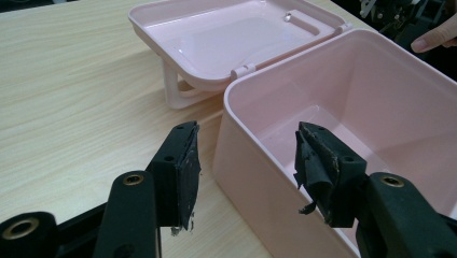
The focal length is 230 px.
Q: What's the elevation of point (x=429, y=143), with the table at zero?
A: Its height is 0.067 m.
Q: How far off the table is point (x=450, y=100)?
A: Its height is 0.113 m.
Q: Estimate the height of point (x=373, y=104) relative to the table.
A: Its height is 0.060 m.
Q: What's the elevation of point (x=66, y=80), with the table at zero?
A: It's 0.000 m up.
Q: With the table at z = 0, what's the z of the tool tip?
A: I'd estimate 0.155 m.
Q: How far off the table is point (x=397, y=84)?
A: It's 0.096 m up.
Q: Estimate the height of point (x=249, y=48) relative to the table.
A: Its height is 0.089 m.
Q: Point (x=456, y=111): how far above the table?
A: It's 0.108 m up.
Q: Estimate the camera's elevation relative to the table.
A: The camera is at 0.249 m.
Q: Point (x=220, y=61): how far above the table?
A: It's 0.090 m up.
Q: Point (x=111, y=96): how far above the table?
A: Its height is 0.000 m.
